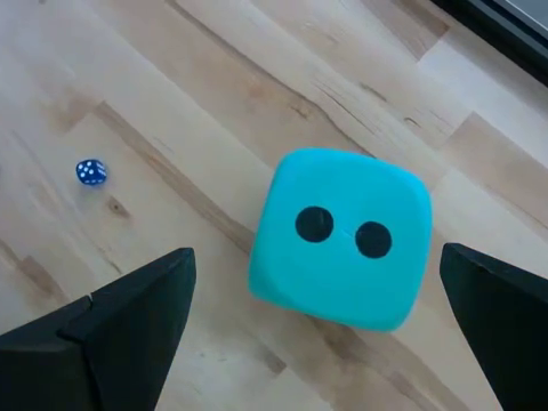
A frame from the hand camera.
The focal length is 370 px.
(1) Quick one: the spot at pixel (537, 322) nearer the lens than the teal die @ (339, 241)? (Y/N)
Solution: Y
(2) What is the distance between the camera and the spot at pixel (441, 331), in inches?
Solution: 9.2 in
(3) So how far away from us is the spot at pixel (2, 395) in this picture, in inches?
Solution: 1.8 in
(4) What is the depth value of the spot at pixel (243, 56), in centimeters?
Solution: 28.1 cm
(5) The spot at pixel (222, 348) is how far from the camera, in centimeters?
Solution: 23.9 cm
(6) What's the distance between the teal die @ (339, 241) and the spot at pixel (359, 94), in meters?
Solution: 0.144 m
